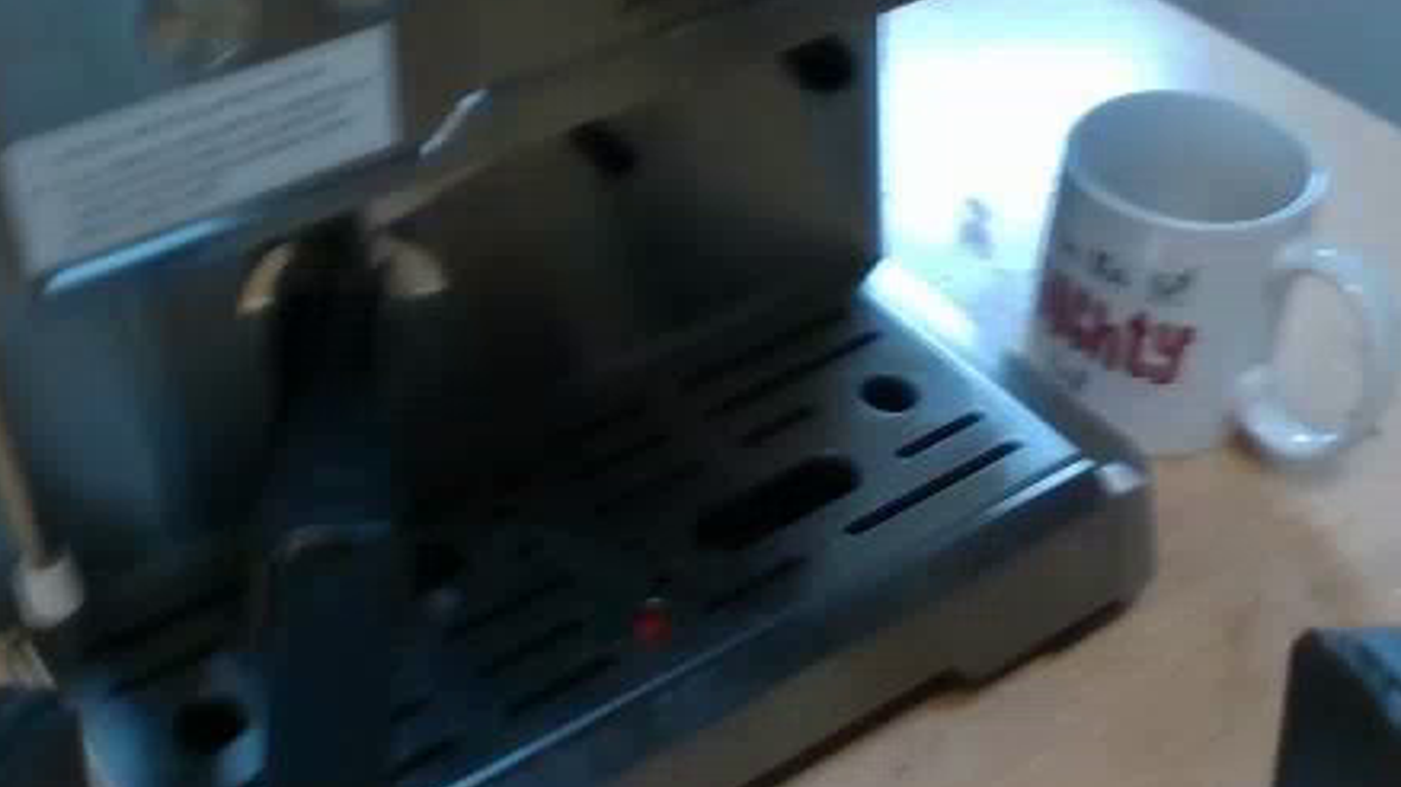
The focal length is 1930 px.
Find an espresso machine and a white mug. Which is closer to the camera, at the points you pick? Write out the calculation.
Espresso machine: pixel (292, 39), depth ≈ 32.8 cm
White mug: pixel (1175, 327), depth ≈ 60.3 cm
Compare the depths: 32.8 < 60.3
Closer to the camera: espresso machine
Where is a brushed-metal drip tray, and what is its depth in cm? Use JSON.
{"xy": [791, 487], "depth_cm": 55.0}
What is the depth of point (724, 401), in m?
0.58
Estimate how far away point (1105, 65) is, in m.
0.84
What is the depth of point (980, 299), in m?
0.71
